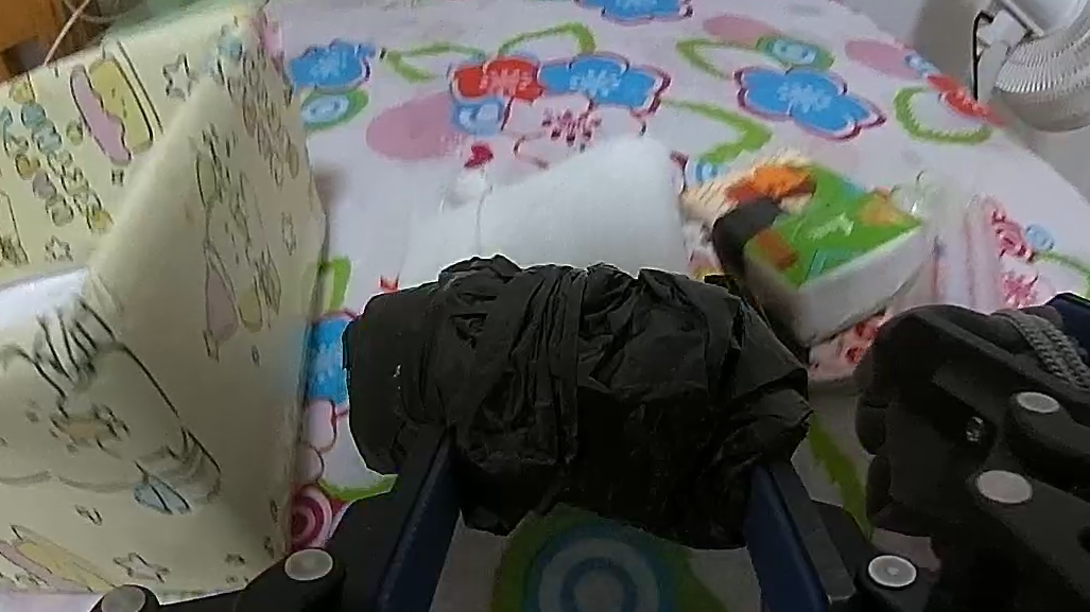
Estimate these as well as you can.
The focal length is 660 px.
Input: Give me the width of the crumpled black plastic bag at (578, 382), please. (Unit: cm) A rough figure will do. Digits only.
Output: 4
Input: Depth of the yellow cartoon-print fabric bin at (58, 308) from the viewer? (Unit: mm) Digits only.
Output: 78
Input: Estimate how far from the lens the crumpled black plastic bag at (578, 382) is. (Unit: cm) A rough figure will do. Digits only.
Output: 11
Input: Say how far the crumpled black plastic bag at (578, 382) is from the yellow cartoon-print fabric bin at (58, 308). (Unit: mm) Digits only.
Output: 89
